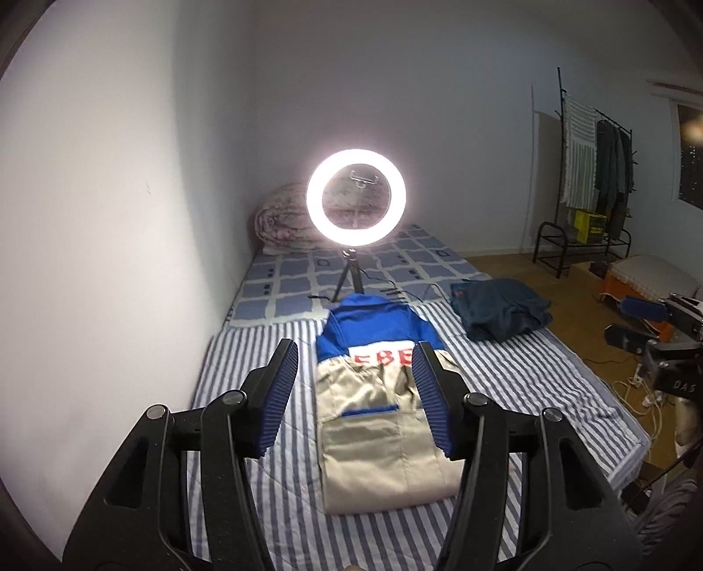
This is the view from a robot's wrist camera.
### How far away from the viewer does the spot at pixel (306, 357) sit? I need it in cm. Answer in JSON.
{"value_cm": 64.5}

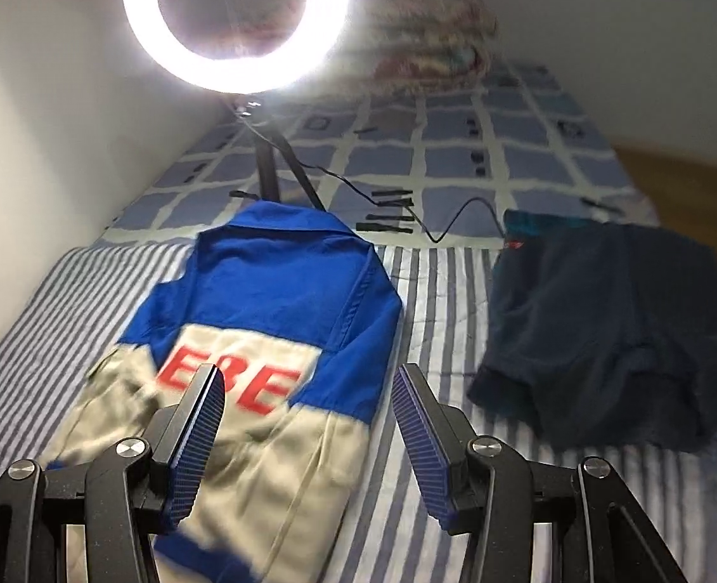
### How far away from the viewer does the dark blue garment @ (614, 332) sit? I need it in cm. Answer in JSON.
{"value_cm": 26.1}

